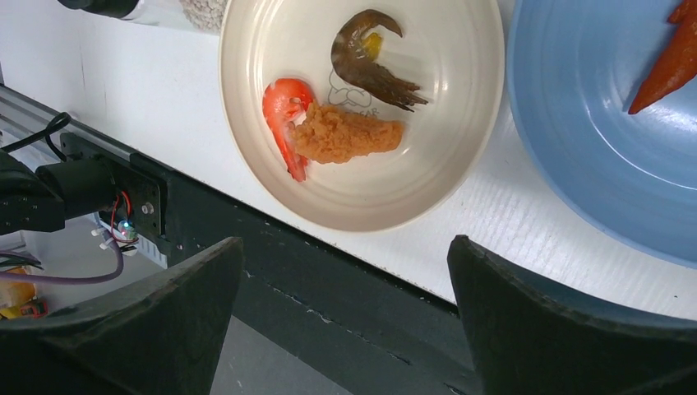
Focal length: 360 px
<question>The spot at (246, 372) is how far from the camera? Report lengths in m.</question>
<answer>0.404 m</answer>
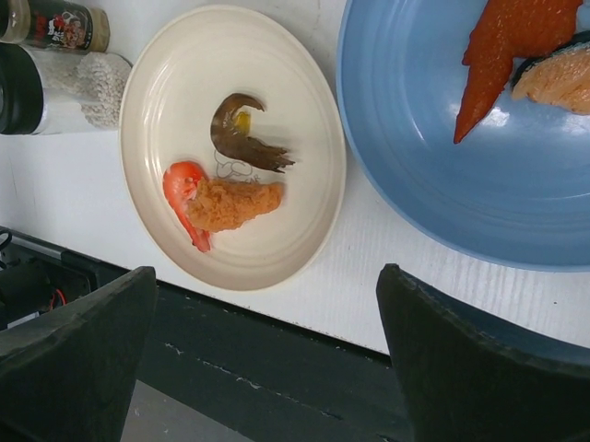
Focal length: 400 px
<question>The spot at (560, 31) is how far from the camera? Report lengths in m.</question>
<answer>0.180 m</answer>
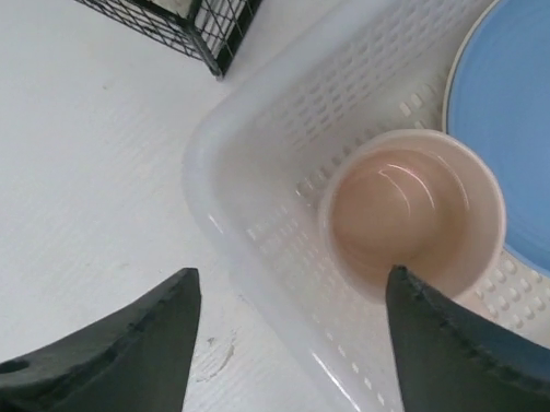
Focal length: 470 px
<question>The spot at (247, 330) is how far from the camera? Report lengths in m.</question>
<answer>0.323 m</answer>
